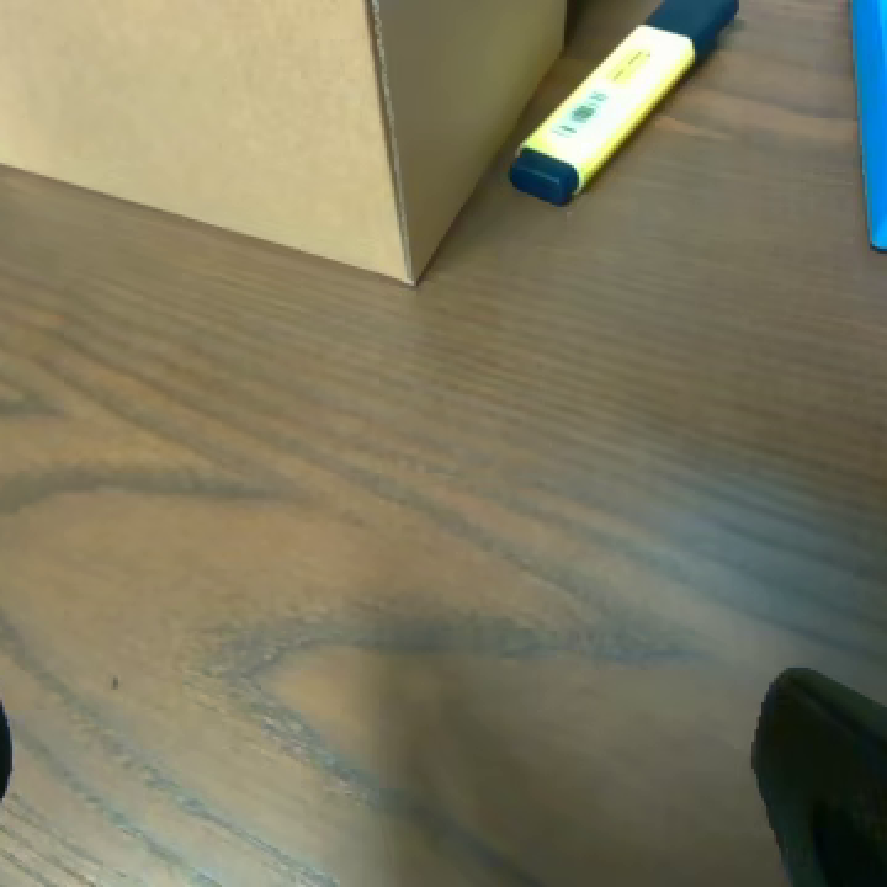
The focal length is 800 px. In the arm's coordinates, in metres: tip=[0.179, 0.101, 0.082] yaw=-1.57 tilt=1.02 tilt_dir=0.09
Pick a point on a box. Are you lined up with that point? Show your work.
Box: at (299, 121)
Spot straight below the gripper: (436, 838)
Offset right in the image ≈ -0.026 m
Offset up in the image ≈ 0.167 m
Image right, in the arm's axes = (cos(yaw), sin(yaw)) = (cos(-1.57), sin(-1.57)) = (0.001, -1.000)
Image up, in the arm's axes = (-sin(yaw), cos(yaw)) = (1.000, 0.001)
Move = offset right × image right + offset up × image up = -0.026 × (0.001, -1.000) + 0.167 × (1.000, 0.001) = (0.167, 0.026) m
Goal = tip + move = (0.179, 0.101) + (0.167, 0.026) = (0.346, 0.127) m
Distance to move = √(0.167² + 0.026²) = 0.169 m
Lined up (within 0.02 m)? 0.169 ≥ 0.02, so no
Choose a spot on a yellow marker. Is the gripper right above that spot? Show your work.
Yellow marker: at (607, 109)
Spot straight below the gripper: (436, 838)
Offset right in the image ≈ 0.067 m
Offset up in the image ≈ 0.217 m
Image right, in the arm's axes = (cos(yaw), sin(yaw)) = (cos(-1.57), sin(-1.57)) = (0.001, -1.000)
Image up, in the arm's axes = (-sin(yaw), cos(yaw)) = (1.000, 0.001)
Move = offset right × image right + offset up × image up = 0.067 × (0.001, -1.000) + 0.217 × (1.000, 0.001) = (0.217, -0.067) m
Goal = tip + move = (0.179, 0.101) + (0.217, -0.067) = (0.396, 0.034) m
Distance to move = √(0.217² + (-0.067)²) = 0.227 m
Lined up (within 0.02 m)? 0.227 ≥ 0.02, so no
